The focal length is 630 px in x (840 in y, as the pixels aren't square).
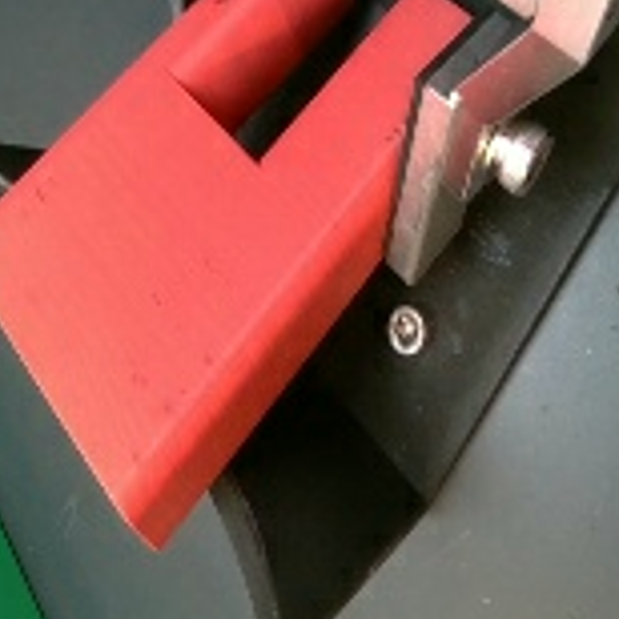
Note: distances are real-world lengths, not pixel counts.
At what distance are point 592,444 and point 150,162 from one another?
11.0cm

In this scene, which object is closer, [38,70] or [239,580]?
[239,580]

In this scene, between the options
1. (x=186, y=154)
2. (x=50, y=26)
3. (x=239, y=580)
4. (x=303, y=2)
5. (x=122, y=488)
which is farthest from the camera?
(x=50, y=26)

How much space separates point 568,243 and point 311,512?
0.07 metres

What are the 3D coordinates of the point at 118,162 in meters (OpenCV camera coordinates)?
(-0.042, -0.024, 0.134)

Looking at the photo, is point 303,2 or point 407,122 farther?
point 303,2

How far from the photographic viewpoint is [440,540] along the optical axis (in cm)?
16.9

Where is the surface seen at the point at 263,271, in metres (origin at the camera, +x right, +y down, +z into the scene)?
(-0.009, -0.006, 0.124)

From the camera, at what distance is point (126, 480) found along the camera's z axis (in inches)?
4.35

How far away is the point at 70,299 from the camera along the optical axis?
12.3cm

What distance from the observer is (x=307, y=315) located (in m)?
0.13

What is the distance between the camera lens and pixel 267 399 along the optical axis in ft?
0.43

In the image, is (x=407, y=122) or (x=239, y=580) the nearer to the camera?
(x=407, y=122)

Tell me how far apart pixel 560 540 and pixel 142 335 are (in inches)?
4.08

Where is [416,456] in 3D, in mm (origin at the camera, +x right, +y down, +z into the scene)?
(26, 27, 163)

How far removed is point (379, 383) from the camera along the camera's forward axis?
0.545 ft

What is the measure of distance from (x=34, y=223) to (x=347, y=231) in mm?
67

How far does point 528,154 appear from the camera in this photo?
4.58 inches

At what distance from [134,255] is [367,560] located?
0.219 ft

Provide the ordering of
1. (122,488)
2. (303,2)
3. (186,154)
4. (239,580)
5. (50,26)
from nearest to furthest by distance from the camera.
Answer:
(122,488) → (186,154) → (303,2) → (239,580) → (50,26)

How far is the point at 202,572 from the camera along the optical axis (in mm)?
209

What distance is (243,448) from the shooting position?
133 mm

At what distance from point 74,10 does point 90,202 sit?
123mm
